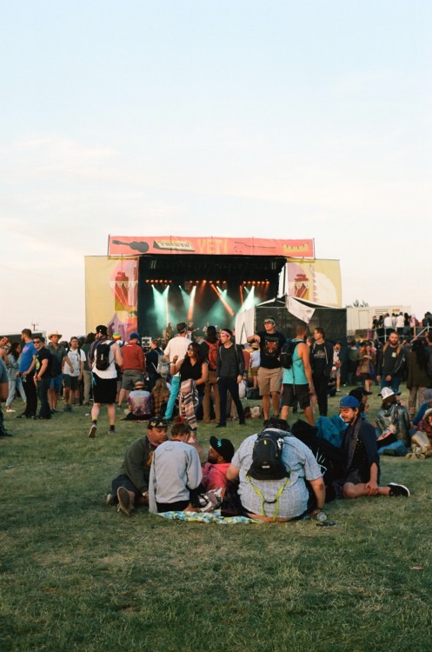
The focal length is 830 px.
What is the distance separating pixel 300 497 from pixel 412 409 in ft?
28.1

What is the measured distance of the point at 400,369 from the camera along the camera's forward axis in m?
15.7

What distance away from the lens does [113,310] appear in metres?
32.9

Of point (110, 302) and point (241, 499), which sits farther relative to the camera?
point (110, 302)

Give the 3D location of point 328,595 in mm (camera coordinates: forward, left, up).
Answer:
(4656, -631, -1519)

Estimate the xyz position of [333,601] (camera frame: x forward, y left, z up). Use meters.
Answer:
(4.54, -0.64, -1.51)

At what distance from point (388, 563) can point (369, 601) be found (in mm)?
858

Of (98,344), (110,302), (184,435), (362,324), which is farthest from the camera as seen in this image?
(362,324)

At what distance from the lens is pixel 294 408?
688 inches

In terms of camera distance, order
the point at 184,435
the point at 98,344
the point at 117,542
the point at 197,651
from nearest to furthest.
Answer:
1. the point at 197,651
2. the point at 117,542
3. the point at 184,435
4. the point at 98,344

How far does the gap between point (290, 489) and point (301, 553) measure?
3.48ft

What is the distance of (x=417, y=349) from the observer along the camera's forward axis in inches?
566

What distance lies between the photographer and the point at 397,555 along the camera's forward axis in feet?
18.2

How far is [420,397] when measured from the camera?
14711 millimetres

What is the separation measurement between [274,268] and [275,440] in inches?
1141

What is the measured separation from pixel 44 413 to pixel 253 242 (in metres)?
18.8

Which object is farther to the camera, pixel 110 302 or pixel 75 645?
pixel 110 302

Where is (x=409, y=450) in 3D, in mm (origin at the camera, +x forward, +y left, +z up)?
(11281, -2643, -1700)

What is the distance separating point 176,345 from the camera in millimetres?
15047

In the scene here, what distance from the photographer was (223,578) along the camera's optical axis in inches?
199

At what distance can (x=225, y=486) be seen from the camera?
7.39 metres

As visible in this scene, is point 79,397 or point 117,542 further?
point 79,397

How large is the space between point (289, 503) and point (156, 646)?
2.97m
